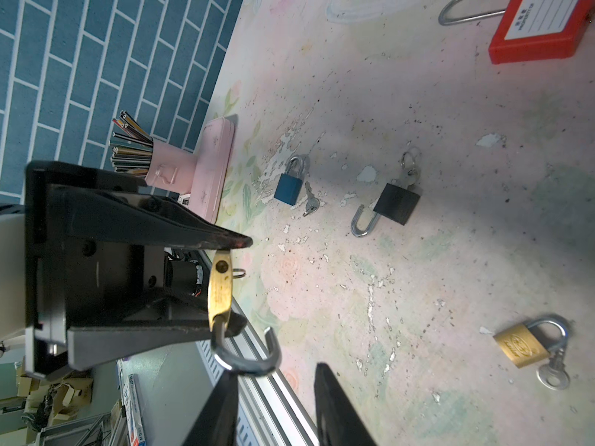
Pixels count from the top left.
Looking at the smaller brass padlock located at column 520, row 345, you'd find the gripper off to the left in this shot.
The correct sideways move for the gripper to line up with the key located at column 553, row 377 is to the right.
